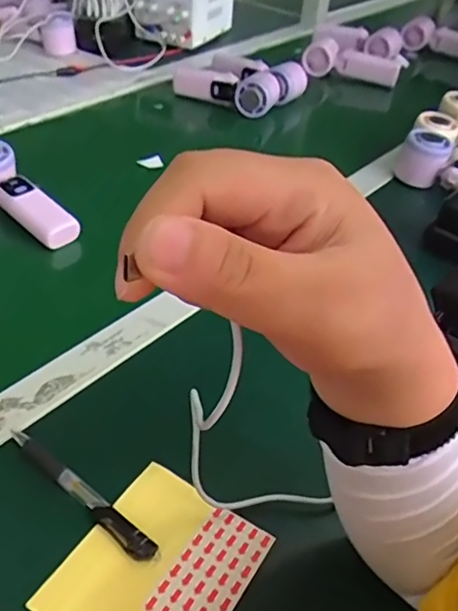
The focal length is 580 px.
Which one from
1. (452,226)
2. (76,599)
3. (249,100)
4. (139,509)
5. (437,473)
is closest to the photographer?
(437,473)

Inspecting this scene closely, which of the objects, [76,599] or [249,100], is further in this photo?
[249,100]

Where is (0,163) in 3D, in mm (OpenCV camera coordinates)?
(-253, -157, 630)

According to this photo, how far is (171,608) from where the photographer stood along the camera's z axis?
0.336 meters

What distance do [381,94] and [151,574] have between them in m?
0.968

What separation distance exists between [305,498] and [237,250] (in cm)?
27.9

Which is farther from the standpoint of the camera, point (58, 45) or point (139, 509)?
point (58, 45)

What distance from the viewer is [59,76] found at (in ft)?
3.131

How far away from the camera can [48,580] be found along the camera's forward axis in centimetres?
34.0

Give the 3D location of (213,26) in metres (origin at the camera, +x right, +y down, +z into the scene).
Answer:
(-0.032, -0.567, 1.185)

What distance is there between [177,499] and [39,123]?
2.109 ft

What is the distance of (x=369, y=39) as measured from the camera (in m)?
1.211

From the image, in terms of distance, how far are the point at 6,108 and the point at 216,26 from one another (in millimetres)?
548

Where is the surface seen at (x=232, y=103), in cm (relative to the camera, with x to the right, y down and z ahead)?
(0.5, -31.8, 91.8)

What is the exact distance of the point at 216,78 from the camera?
0.919 m

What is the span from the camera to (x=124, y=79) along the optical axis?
1002 millimetres

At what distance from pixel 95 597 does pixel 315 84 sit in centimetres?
104.2

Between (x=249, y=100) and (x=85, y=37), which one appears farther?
(x=85, y=37)

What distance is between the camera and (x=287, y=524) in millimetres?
393

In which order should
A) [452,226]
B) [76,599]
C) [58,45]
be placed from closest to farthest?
[76,599] < [452,226] < [58,45]

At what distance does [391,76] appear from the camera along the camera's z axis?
1.128 m

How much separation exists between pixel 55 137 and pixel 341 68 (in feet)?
1.898

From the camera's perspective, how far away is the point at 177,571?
0.353 metres
